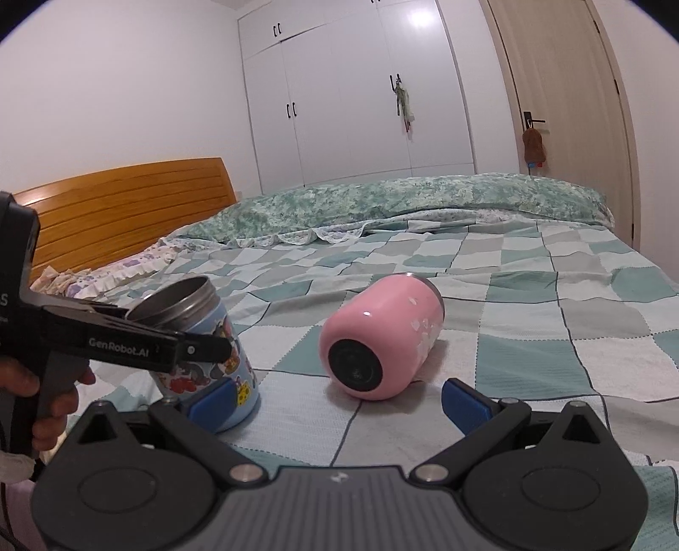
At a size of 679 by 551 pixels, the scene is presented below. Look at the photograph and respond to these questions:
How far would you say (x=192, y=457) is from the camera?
6.2cm

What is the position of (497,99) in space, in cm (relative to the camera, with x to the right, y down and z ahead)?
(101.2, -134.6, 154.1)

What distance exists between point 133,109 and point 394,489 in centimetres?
228.4

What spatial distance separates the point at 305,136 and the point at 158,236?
135.6 cm

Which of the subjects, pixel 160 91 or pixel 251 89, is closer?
pixel 160 91

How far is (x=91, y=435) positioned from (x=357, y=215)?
40.49 inches

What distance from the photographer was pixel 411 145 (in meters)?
1.93

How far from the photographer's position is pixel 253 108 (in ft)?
7.53

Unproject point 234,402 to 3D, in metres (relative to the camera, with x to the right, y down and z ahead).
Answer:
(-0.047, 0.043, 0.129)

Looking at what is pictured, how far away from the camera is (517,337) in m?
0.28

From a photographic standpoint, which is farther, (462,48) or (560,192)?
(462,48)

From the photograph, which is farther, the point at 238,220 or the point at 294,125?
the point at 294,125

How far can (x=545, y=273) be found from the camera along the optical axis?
395mm

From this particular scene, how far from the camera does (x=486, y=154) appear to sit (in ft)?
5.69

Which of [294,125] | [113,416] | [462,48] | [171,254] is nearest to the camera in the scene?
[113,416]

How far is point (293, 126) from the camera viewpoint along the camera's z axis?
2.22 meters

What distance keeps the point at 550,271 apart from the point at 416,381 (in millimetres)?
303

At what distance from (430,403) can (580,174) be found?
2.16 metres

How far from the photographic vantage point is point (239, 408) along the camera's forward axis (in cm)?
23.3

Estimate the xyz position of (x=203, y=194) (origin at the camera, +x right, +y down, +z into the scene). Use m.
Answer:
(-0.948, -0.767, 1.931)

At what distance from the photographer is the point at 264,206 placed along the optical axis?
133.2 cm

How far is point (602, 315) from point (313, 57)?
2604mm

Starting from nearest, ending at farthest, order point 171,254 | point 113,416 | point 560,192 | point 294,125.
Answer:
1. point 113,416
2. point 560,192
3. point 171,254
4. point 294,125
